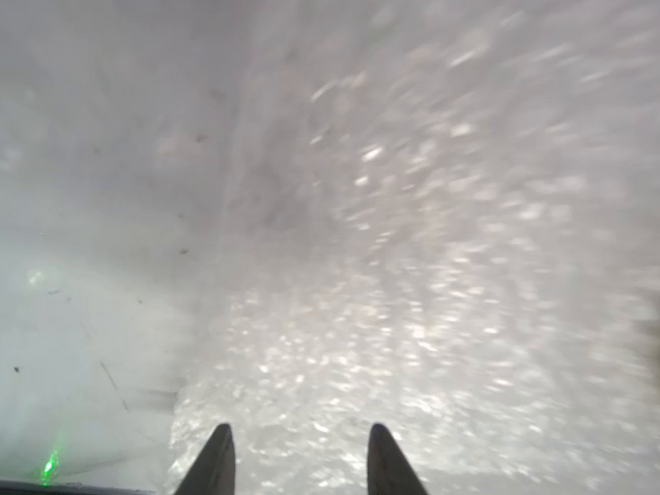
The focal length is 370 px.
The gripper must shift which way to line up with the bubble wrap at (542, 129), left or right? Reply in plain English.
The lateral correction needed for the bubble wrap at (542, 129) is to the right.

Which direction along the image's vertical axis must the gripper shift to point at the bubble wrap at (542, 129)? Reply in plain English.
As shown by the wrist cam, the gripper reaches the bubble wrap at (542, 129) in aim by moving up.

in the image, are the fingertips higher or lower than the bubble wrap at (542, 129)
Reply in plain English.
The fingertips are lower in the image.

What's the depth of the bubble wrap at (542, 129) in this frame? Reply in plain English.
In camera coordinates, the bubble wrap at (542, 129) has a depth of 3 inches.

